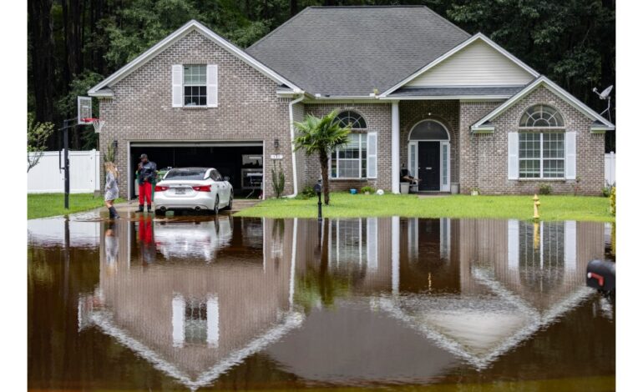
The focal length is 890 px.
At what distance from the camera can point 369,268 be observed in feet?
46.4

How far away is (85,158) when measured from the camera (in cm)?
3894

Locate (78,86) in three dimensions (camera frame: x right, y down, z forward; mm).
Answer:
(-13274, -5988, 48531)

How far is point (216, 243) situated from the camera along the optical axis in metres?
17.9

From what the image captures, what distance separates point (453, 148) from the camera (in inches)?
1454

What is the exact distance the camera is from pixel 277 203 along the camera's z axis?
99.8ft

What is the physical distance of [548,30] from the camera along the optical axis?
4512 centimetres

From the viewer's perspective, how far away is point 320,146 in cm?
2872

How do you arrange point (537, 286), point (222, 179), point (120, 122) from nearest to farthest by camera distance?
point (537, 286), point (222, 179), point (120, 122)

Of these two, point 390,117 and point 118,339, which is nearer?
point 118,339

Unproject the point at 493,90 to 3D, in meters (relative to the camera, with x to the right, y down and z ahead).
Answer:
(6.75, -4.14, 34.84)

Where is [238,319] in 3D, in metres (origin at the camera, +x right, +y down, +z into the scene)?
(-0.92, 1.37, 9.86)

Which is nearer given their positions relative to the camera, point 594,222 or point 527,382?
point 527,382

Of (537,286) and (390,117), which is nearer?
(537,286)

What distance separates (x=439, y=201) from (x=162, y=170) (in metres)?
11.1

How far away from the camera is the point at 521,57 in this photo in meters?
48.3

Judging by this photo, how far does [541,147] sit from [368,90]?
285 inches

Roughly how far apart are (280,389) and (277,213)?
18490 millimetres

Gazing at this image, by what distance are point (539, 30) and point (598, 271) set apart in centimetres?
4247

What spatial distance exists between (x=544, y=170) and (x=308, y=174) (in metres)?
9.27

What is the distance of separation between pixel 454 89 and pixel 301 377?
28.8 m

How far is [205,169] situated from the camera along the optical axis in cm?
2619

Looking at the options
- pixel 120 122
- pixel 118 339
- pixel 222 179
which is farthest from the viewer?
pixel 120 122
